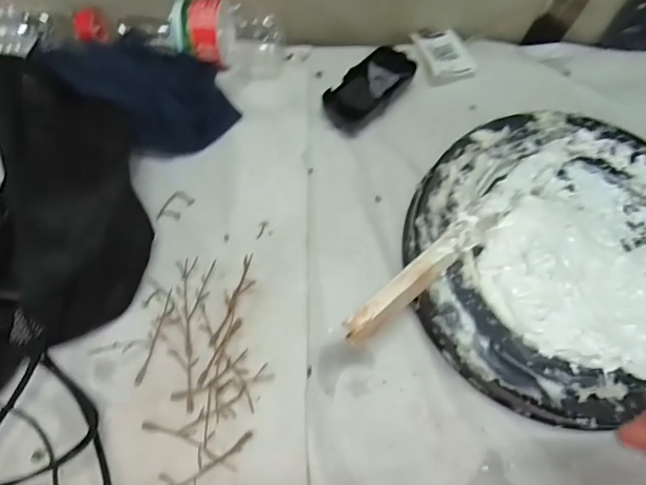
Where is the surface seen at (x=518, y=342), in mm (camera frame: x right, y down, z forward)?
(152, 78, 333)

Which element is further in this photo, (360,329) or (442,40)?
(442,40)

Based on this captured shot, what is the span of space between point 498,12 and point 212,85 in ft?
1.076

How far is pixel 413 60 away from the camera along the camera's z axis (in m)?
0.460

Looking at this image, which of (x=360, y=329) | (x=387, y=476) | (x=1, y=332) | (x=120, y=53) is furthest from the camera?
(x=120, y=53)

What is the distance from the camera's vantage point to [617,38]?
529mm

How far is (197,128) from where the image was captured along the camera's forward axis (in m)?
0.430

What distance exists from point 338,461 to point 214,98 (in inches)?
14.24

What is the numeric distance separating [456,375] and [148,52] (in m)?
0.429

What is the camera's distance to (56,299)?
1.092ft

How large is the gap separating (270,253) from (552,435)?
0.281 metres

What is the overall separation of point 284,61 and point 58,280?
0.320 meters

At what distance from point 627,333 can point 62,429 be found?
1.517ft

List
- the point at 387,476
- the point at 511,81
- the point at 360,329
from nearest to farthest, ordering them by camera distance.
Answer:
the point at 360,329
the point at 387,476
the point at 511,81

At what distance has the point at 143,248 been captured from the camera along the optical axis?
1.260 feet

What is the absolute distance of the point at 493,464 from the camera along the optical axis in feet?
1.114

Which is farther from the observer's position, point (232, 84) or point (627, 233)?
point (232, 84)

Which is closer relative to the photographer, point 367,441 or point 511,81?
point 367,441

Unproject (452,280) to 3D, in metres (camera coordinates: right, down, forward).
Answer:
(0.106, 0.031, 0.352)

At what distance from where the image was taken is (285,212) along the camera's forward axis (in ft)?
1.365

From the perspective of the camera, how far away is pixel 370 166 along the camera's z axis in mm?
437

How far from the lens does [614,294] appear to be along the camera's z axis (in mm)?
352

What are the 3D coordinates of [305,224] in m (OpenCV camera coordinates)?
(-0.017, -0.017, 0.412)
